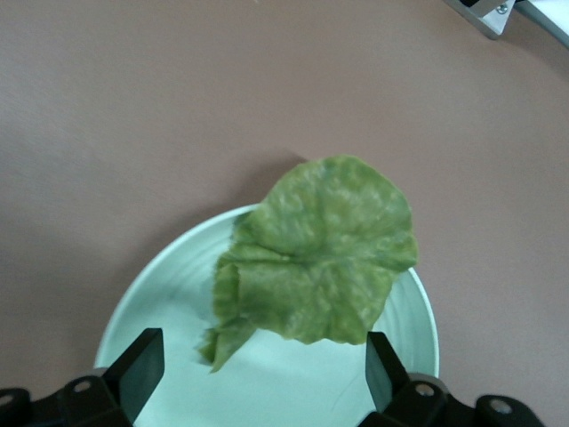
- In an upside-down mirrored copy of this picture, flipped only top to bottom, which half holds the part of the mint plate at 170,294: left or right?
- Left
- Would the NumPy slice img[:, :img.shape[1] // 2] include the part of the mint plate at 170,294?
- Yes
